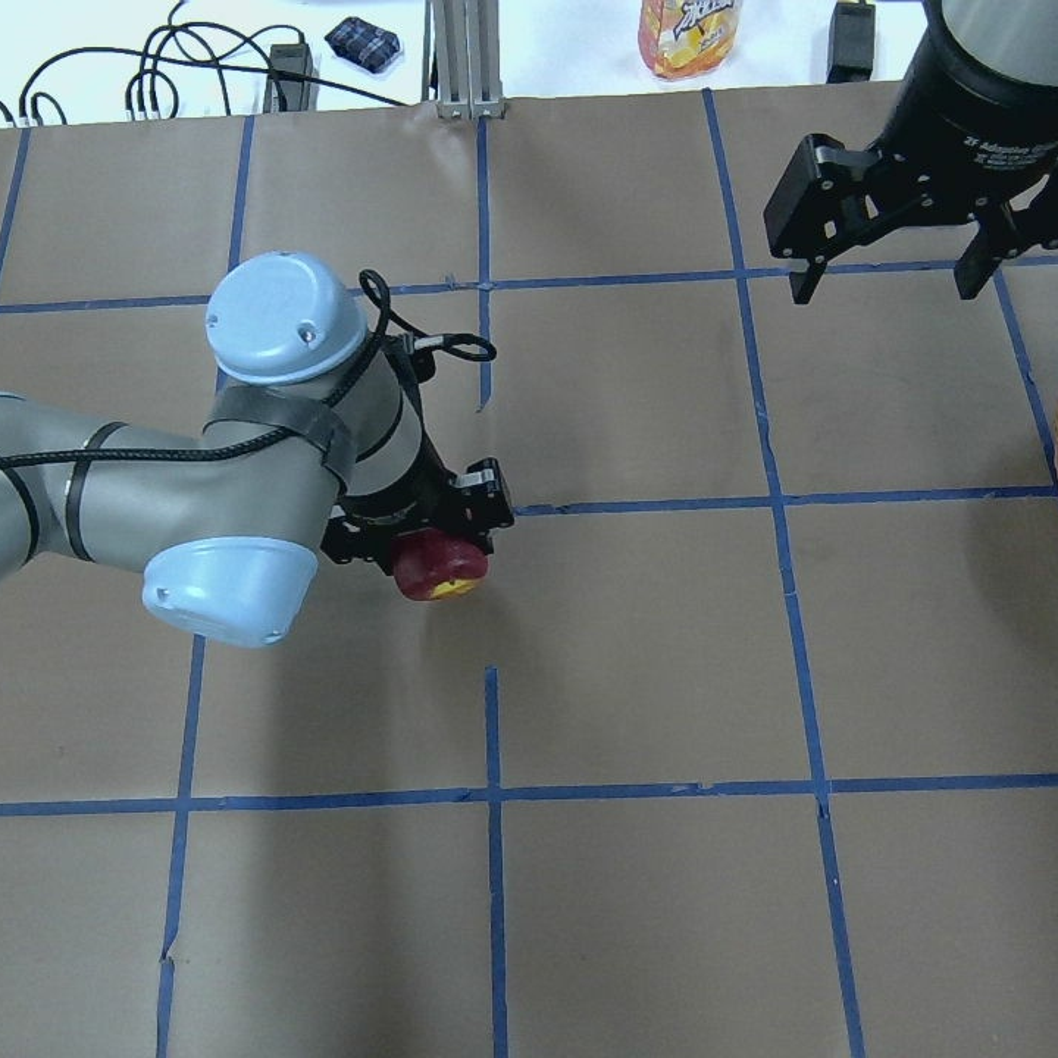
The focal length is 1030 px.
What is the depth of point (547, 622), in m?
0.836
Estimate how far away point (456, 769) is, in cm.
79.6
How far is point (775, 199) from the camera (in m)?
0.507
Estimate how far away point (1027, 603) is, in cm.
82.6
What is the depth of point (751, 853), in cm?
75.7
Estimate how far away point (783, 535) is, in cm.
86.2
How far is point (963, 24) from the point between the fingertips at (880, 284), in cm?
18.4
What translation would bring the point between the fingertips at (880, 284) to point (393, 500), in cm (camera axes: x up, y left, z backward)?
-11.8, 27.6, -7.4
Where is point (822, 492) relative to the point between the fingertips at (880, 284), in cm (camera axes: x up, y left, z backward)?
-10.5, -7.3, -30.4
